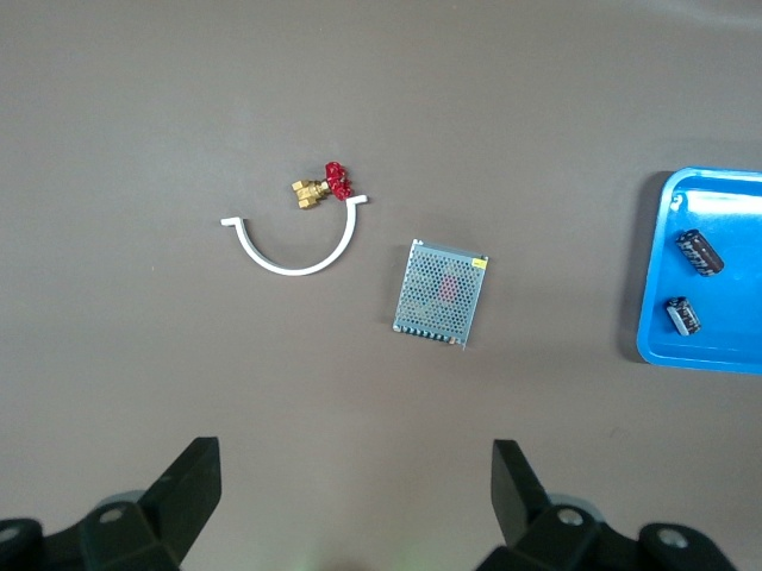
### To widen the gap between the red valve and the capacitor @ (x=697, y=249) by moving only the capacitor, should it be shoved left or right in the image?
Right.

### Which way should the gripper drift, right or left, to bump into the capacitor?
Right.

